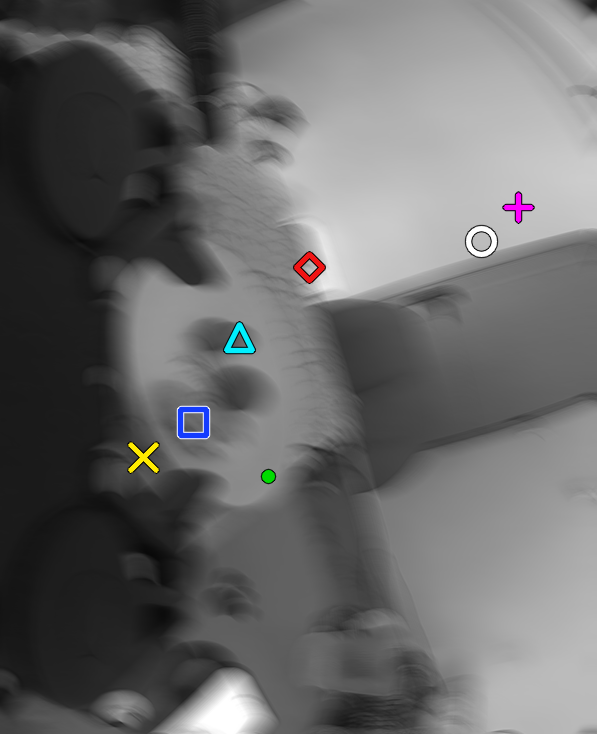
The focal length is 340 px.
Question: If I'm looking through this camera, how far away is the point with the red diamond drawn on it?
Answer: Looks like 1801 millimeters.

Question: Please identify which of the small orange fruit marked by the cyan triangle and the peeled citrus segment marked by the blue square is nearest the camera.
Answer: That's the peeled citrus segment.

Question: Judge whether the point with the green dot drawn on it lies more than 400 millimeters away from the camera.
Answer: No.

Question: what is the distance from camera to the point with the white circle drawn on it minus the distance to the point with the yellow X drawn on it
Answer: Around 1279 millimeters, I think.

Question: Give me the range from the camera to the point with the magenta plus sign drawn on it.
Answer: Approximately 1355 millimeters.

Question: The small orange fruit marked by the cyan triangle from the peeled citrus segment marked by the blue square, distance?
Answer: Close to 110 millimeters.

